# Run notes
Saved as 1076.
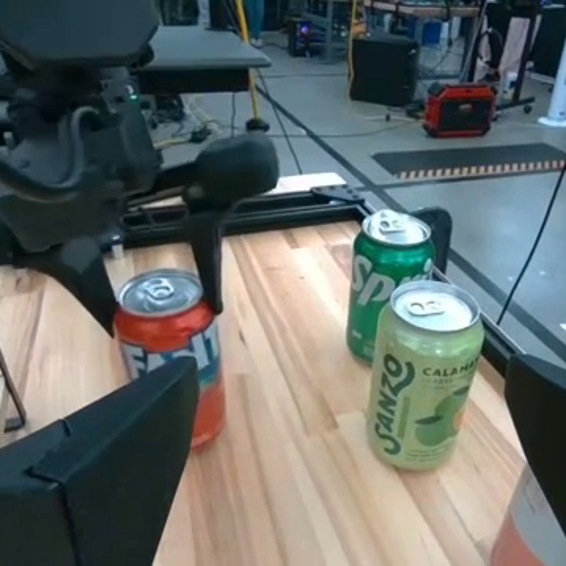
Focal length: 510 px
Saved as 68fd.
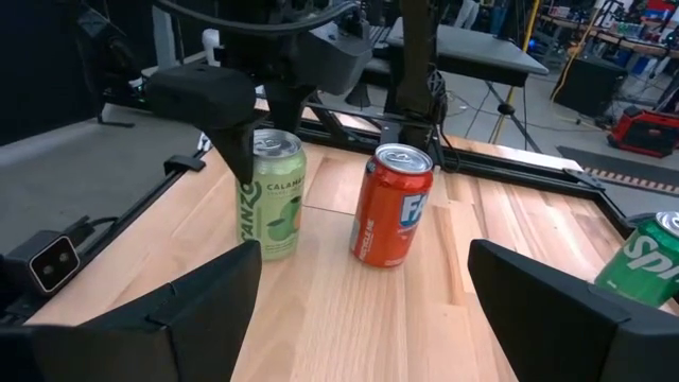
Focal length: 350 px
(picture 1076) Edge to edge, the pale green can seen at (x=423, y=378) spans 6.1 centimetres.
